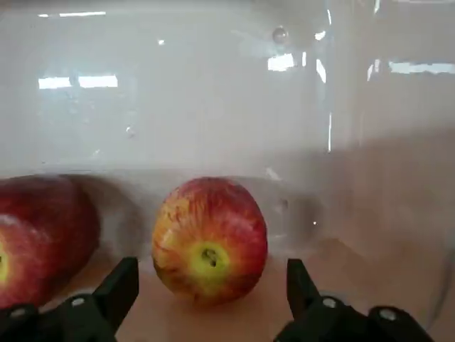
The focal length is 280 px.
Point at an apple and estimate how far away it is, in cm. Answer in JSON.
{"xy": [209, 236], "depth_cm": 13.5}
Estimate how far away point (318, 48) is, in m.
0.18
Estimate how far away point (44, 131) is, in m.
0.19
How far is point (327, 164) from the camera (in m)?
0.19
